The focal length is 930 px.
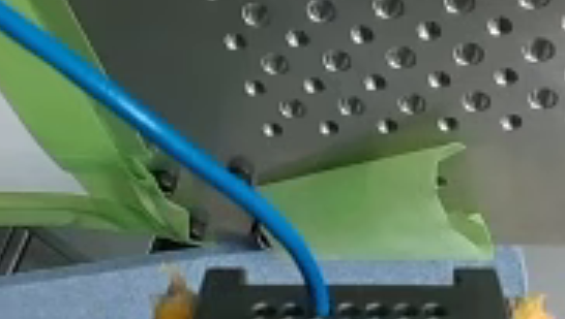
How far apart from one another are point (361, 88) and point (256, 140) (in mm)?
50

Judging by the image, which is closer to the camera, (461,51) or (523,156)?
(461,51)

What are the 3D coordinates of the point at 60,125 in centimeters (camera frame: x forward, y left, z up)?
(34.2, 8.0, 1.2)

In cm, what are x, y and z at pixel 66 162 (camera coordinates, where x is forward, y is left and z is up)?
(36.3, 8.2, -0.1)

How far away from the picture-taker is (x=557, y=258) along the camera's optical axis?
375 millimetres

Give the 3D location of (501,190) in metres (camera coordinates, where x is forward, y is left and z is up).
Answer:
(0.320, -0.076, -0.011)

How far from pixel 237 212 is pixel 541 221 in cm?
11.4

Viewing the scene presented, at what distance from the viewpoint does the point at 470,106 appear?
0.29 metres

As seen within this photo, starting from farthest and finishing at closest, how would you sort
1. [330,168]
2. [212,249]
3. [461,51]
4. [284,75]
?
1. [212,249]
2. [330,168]
3. [284,75]
4. [461,51]

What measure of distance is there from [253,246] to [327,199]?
0.05 metres

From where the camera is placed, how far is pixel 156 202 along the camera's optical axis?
1.192 ft

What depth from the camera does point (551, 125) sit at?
289 mm

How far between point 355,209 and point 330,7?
0.08 meters

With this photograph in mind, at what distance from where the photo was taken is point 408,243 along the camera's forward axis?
0.34 metres

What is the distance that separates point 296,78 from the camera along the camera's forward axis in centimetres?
29.6

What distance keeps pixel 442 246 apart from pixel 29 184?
0.554 ft

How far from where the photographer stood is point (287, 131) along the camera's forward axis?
318 millimetres

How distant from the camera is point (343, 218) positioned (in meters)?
0.34

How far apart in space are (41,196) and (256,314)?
292 millimetres

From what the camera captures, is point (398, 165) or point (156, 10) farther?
point (398, 165)

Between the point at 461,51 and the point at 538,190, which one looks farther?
the point at 538,190

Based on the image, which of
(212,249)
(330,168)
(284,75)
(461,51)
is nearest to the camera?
(461,51)

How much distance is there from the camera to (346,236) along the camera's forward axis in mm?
340
